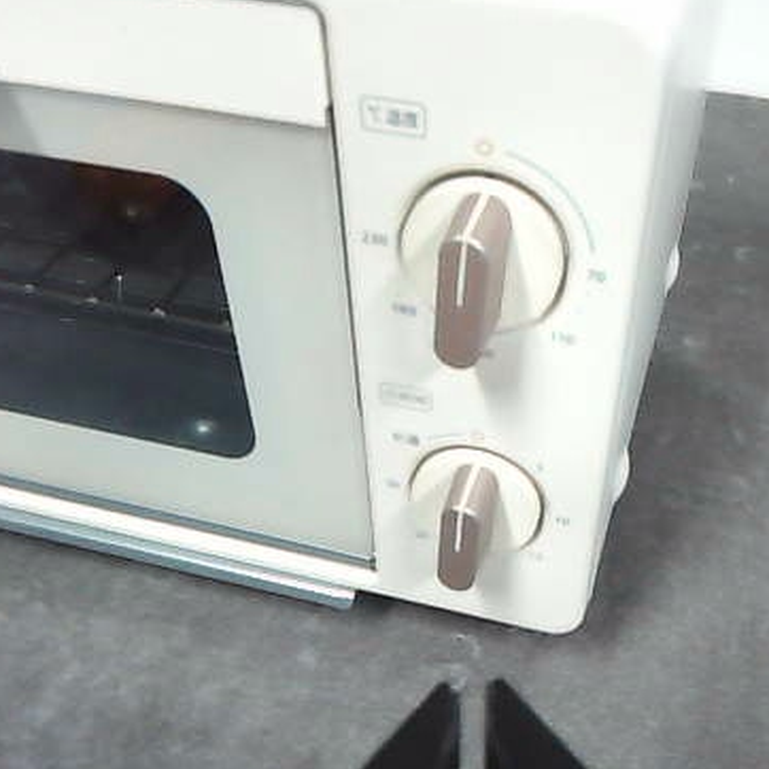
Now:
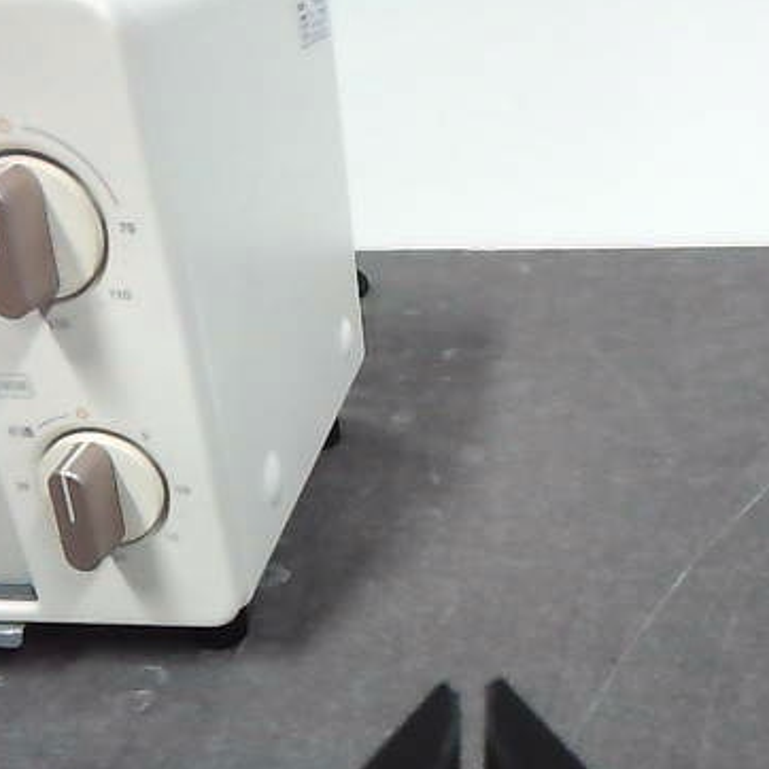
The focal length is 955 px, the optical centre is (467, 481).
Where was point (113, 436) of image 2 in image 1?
[504, 461]
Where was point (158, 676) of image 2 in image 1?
[470, 649]
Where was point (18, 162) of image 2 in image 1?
[492, 192]
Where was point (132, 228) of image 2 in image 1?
[602, 277]
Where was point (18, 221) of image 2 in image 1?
[490, 275]
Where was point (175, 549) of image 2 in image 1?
[535, 565]
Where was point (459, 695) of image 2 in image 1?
out of view
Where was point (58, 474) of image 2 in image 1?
[455, 509]
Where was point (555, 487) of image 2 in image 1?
out of view
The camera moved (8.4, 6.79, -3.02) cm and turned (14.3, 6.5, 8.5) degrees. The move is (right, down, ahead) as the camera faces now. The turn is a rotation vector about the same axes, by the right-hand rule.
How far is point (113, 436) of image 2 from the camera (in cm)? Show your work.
Same point in image 1: (504, 461)
Lens distortion: small
With the camera's turn undone = (504, 461) rotated by (-14.3, -6.5, -8.5) degrees = (410, 706)
Disparity in x = 410 - 113 = 297 px
Pixels from centre = 410 - 467 = -57 px
Depth = (focal length · move right - pixels from centre · move ahead) / disparity = (955 · 8.4 - (-57) · (-3.02)) / 297 = (8022 - 172.14) / 297 = 7849.86 / 297 = 26.4 cm
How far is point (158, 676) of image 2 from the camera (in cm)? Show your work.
Same point in image 1: (470, 649)
Lens distortion: small
With the camera's turn undone = (470, 649) rotated by (-14.3, -6.5, -8.5) degrees = (403, 918)
Disparity in x = 403 - 158 = 245 px
Pixels from centre = 403 - 467 = -64 px
Depth = (focal length · move right - pixels from centre · move ahead) / disparity = (955 · 8.4 - (-64) · (-3.02)) / 245 = (8022 - 193.28) / 245 = 7828.72 / 245 = 32.0 cm
